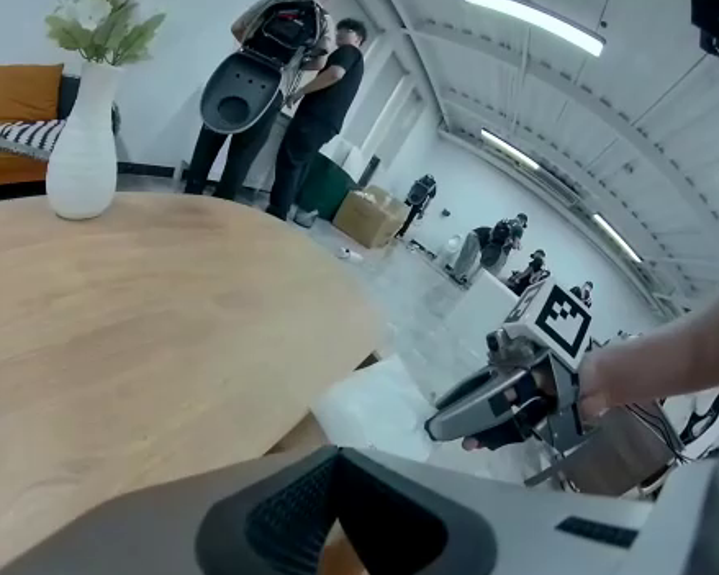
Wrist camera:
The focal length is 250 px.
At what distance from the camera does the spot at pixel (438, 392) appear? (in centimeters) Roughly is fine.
119

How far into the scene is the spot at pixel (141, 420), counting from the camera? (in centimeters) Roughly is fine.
11

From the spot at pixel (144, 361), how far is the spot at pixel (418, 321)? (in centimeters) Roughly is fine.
181

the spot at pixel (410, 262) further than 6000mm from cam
No.

